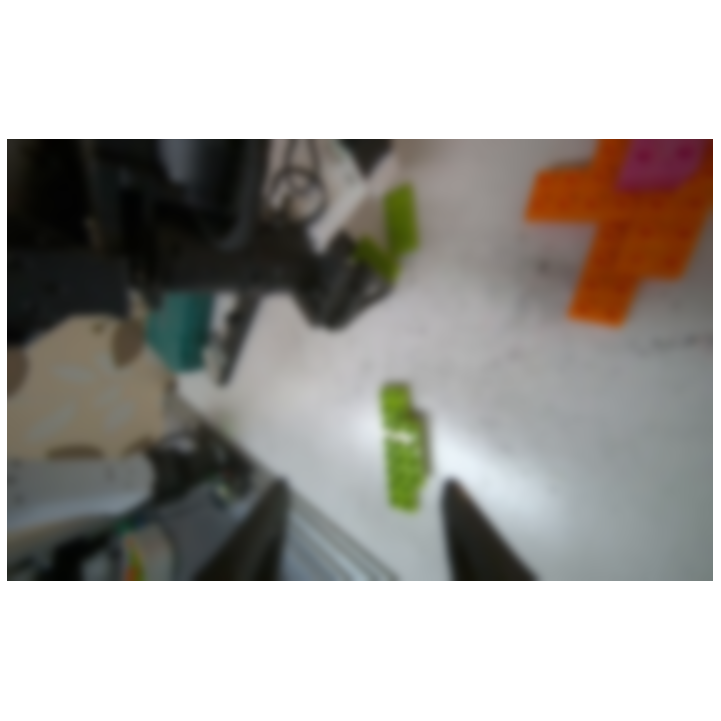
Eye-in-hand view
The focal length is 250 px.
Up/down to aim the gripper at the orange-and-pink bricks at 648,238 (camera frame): up
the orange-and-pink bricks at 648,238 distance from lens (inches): 6.2
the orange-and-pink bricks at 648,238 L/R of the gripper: right
